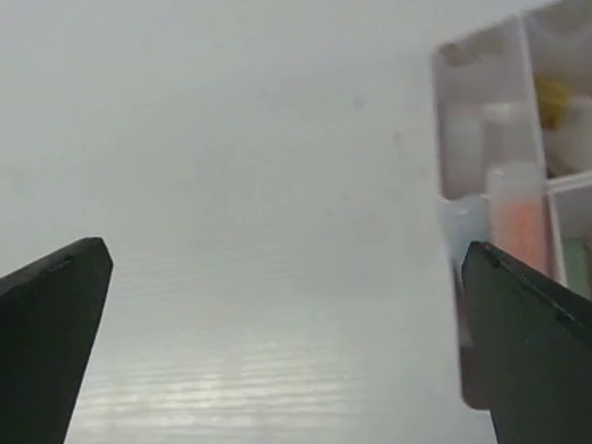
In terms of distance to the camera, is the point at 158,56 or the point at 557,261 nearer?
the point at 557,261

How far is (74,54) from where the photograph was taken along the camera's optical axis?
1.599 ft

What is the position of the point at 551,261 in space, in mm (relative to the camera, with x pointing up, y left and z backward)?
(-17, -112, -273)

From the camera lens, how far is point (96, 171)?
0.45 meters

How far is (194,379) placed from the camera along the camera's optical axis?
1.260 ft

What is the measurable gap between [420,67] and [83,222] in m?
0.25

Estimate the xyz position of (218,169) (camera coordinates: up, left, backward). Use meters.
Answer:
(0.036, 0.052, -0.423)

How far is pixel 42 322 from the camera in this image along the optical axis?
0.385 ft

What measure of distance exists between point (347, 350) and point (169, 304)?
4.64 inches

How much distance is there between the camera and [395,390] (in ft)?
1.16

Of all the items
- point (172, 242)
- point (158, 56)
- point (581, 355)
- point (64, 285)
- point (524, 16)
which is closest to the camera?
point (581, 355)

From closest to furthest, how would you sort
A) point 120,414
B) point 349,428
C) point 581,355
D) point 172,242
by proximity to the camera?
point 581,355 < point 349,428 < point 120,414 < point 172,242

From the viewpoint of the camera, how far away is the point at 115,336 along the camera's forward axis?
1.330 ft

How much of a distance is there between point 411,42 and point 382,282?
0.17 m

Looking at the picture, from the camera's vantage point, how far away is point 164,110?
1.475 ft

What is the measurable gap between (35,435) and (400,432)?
26.3 cm

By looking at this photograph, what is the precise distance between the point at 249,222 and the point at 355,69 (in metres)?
0.13

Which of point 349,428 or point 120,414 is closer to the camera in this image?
point 349,428

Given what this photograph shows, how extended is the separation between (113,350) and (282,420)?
118 millimetres

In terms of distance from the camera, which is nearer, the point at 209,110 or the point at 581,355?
the point at 581,355

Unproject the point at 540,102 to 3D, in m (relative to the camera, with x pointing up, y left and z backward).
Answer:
(0.068, -0.139, -0.347)

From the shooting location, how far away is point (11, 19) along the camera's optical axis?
1.697ft

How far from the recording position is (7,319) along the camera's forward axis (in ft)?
0.34
